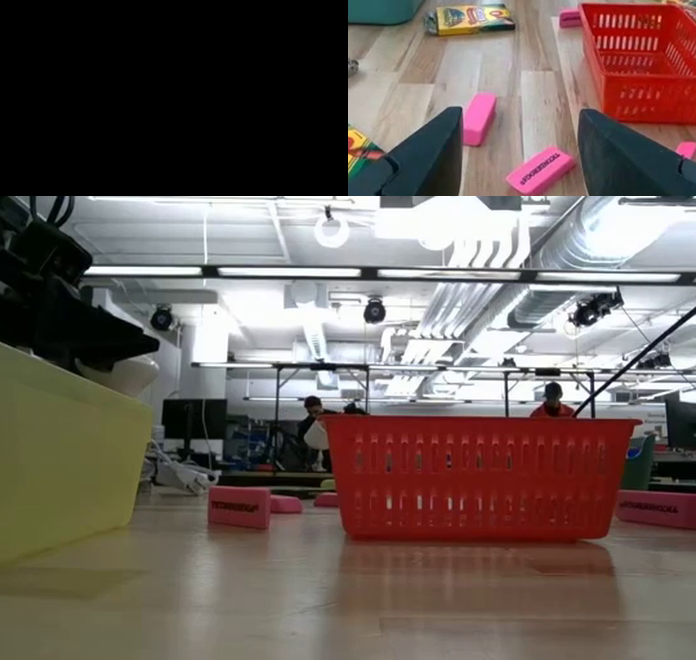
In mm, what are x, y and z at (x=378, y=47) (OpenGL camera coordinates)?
(-188, 66, -483)

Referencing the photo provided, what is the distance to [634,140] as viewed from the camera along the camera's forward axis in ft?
0.282

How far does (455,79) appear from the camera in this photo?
425 millimetres

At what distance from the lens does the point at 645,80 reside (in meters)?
0.338

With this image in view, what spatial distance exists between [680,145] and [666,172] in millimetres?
278

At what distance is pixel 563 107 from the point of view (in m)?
0.391

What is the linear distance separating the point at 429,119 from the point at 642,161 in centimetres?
31.4

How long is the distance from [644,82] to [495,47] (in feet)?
0.697

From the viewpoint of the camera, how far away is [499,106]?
1.282 feet

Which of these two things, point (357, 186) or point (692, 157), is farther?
point (692, 157)

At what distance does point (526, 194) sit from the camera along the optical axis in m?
0.291

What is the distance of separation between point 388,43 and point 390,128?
0.590ft

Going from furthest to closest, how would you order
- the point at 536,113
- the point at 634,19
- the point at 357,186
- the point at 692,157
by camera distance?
the point at 634,19
the point at 536,113
the point at 692,157
the point at 357,186

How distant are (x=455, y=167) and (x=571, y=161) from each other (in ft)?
0.777

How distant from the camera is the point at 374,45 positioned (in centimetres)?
48.6

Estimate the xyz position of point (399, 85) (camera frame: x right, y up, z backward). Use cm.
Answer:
(-13.6, 1.4, -41.5)

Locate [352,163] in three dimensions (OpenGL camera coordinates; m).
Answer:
(-0.131, -0.050, -0.289)

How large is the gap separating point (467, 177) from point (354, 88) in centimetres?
18.3

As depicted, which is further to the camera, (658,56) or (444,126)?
(658,56)

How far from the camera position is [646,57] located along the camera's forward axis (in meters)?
0.480

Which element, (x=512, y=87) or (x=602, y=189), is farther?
(x=512, y=87)

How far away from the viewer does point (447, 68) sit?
44.5cm

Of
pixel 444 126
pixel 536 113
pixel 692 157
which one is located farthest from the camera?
pixel 536 113
